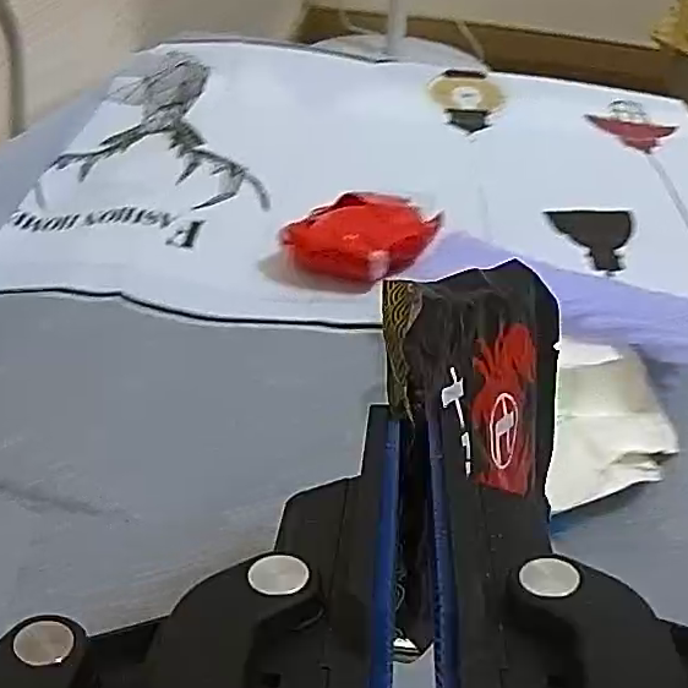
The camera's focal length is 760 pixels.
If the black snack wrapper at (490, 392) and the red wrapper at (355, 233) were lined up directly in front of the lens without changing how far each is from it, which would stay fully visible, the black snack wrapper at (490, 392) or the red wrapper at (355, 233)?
the black snack wrapper
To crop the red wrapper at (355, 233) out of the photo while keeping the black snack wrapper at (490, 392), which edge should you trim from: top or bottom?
top
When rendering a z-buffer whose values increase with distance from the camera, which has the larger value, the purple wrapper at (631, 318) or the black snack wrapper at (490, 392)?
the purple wrapper
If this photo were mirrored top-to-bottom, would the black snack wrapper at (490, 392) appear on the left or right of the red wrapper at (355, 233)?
right
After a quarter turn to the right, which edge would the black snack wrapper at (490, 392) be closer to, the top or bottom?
bottom
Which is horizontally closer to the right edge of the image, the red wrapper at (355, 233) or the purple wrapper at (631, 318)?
the purple wrapper
